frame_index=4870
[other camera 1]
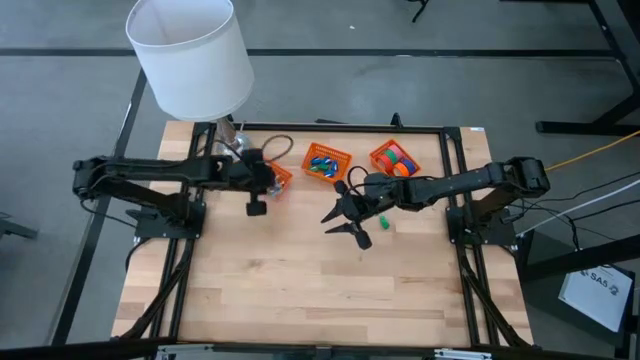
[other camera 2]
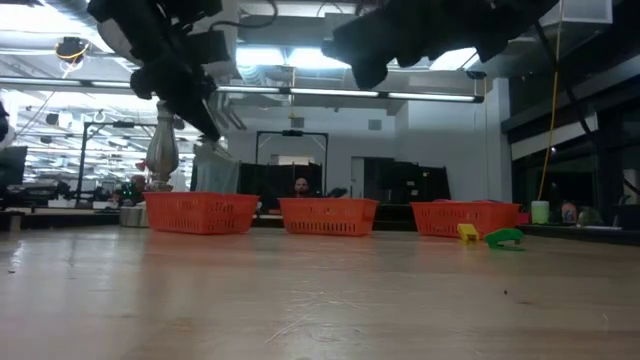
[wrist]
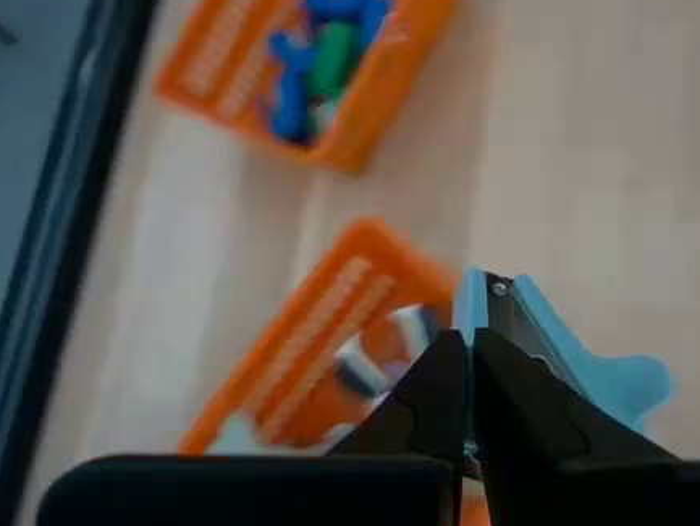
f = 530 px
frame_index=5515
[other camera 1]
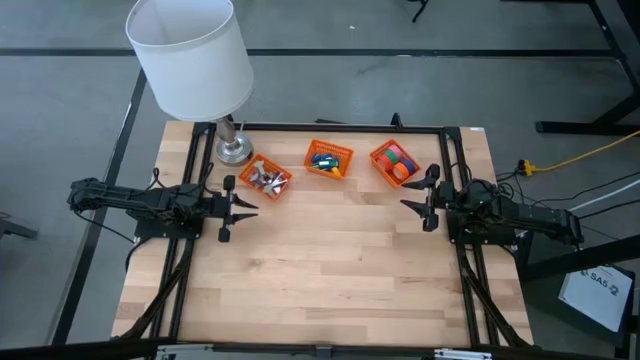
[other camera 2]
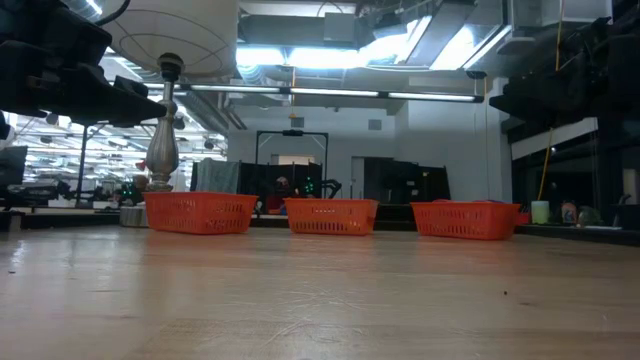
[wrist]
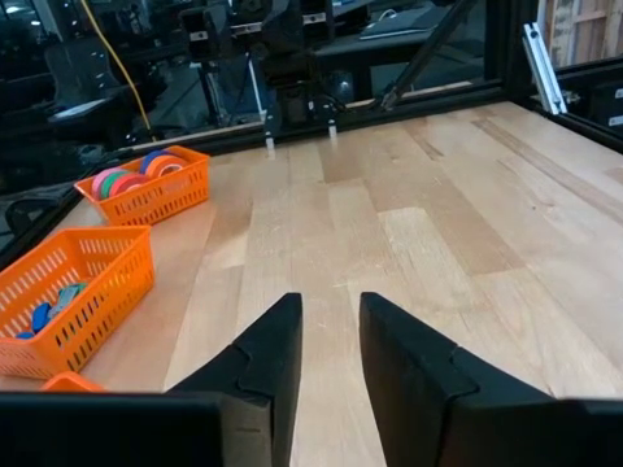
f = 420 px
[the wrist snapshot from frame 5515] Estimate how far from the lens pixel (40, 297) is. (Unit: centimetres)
Approximately 36.2 cm.
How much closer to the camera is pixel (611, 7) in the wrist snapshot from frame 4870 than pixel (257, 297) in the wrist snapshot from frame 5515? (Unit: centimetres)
11.0 cm.
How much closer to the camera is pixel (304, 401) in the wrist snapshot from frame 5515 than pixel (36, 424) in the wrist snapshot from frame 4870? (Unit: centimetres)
6.4 cm.
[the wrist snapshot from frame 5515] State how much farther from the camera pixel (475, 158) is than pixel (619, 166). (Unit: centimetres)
Approximately 7.5 cm.
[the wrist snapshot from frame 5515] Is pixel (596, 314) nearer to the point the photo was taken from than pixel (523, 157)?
Yes.
